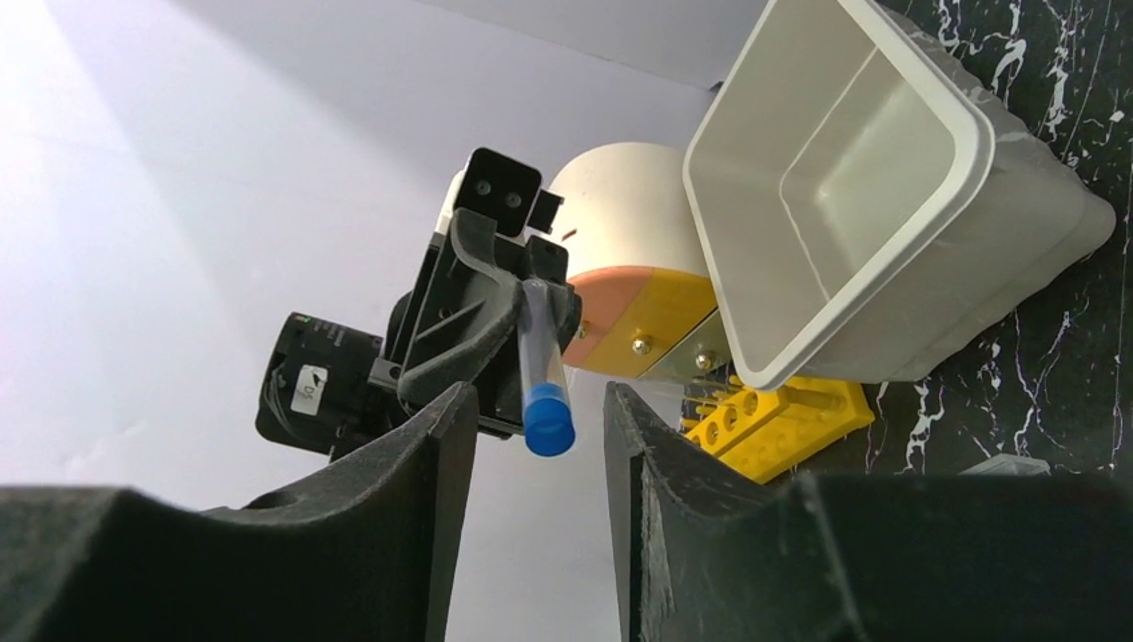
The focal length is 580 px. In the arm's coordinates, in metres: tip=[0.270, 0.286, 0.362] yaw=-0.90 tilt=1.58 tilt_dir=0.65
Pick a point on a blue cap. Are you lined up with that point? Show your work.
Blue cap: at (549, 419)
Where the gripper would land, going straight down: (537, 395)
Error right in the picture ≈ 0.003 m
Error up in the picture ≈ -0.009 m
Picture right, in the arm's axes = (cos(yaw), sin(yaw)) = (cos(-0.90), sin(-0.90)) = (0.622, -0.783)
Picture up, in the arm's axes = (-sin(yaw), cos(yaw)) = (0.783, 0.622)
Move = error right · picture right + error up · picture up = 0.003 · (0.622, -0.783) + (-0.009) · (0.783, 0.622) = (-0.005, -0.008) m
Goal = tip + move = (0.270, 0.286) + (-0.005, -0.008) = (0.265, 0.278) m
Distance to move = √((-0.005)² + (-0.008)²) = 0.009 m
Lined up (within 0.02 m)? 0.009 < 0.02, so yes
